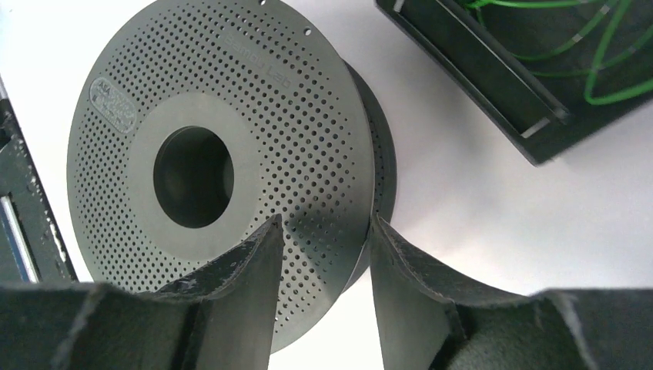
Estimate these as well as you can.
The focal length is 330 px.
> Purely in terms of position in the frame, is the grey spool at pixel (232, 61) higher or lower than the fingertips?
Higher.
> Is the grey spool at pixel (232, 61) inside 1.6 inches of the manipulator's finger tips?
No.
